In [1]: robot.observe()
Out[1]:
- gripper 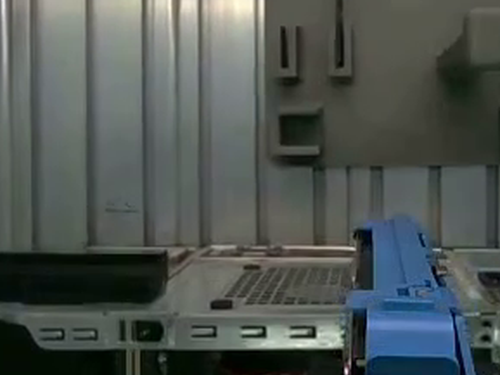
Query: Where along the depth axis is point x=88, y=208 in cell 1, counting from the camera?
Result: About 51.0 centimetres.
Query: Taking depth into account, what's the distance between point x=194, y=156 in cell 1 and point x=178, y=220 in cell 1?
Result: About 4.6 centimetres.
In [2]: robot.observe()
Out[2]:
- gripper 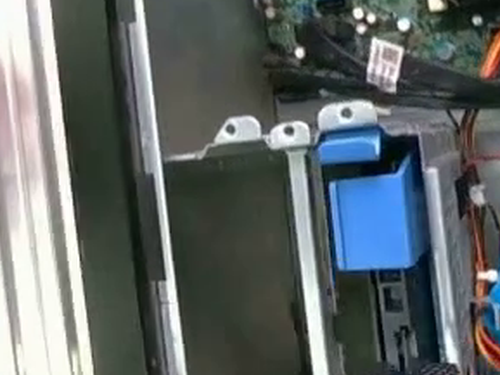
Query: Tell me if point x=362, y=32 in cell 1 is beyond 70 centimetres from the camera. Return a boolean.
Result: False
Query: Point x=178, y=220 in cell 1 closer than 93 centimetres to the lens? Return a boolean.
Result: True
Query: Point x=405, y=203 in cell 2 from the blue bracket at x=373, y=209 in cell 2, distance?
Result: About 1.0 centimetres.
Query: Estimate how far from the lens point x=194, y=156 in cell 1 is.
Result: About 49.3 centimetres.
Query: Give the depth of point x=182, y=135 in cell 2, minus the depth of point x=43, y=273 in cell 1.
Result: -11.8 centimetres.
